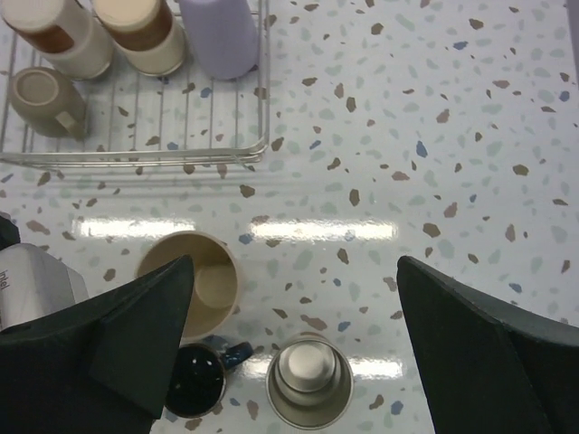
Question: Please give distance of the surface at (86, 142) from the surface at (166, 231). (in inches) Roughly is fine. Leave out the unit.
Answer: 6

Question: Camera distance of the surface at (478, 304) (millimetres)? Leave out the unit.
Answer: 91

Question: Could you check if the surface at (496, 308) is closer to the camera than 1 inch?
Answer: No

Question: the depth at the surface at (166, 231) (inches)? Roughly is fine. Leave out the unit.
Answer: 17

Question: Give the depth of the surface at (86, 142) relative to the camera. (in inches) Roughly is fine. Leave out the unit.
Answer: 17

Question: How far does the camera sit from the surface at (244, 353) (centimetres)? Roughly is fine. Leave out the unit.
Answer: 33

